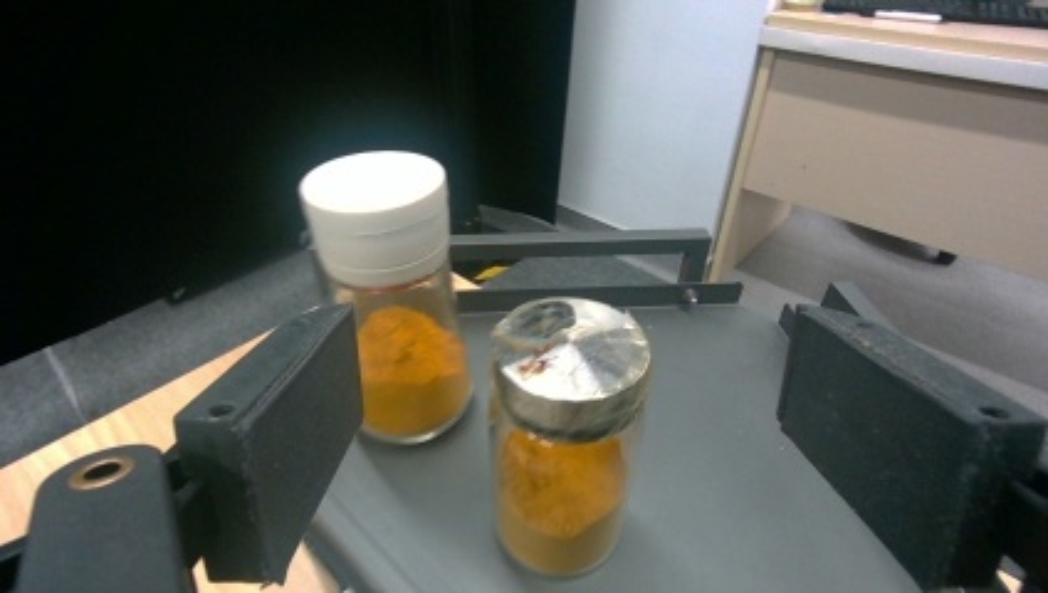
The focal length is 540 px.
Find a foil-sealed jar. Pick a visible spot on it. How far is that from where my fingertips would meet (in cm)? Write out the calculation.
Where the fingertips would meet: at (565, 328), depth: about 11.2 cm
Foil-sealed jar: at (569, 344), depth: about 18.7 cm
Ahead = object depth - fingertip depth = 18.7 - 11.2 = 7.5 cm
Right of the fingertips: about 0.7 cm
Down from the fingertips: about 1.0 cm
Total distance = sqrt(ahead^2 + right^2 + down^2) = sqrt(7.5^2 + 0.7^2 + 1.0^2) = 7.6 cm
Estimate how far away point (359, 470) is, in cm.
25.8
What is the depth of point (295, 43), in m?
1.329
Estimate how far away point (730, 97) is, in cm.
144.7
